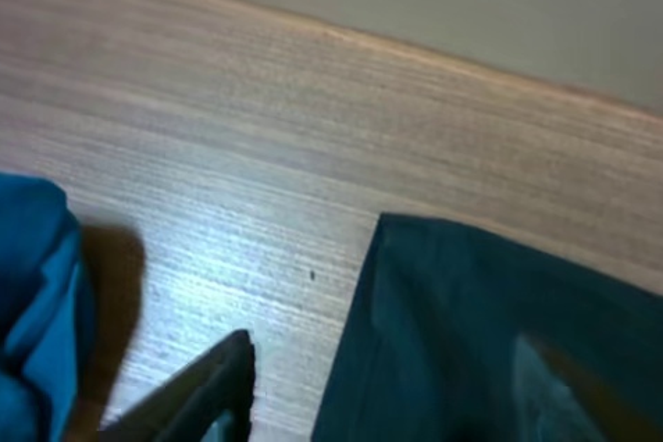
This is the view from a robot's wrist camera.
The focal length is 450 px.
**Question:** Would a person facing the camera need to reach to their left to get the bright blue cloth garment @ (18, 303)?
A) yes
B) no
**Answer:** B

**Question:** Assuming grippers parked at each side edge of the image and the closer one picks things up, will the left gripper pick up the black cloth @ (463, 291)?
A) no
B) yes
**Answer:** A

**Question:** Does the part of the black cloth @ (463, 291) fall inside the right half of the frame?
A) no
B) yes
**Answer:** B

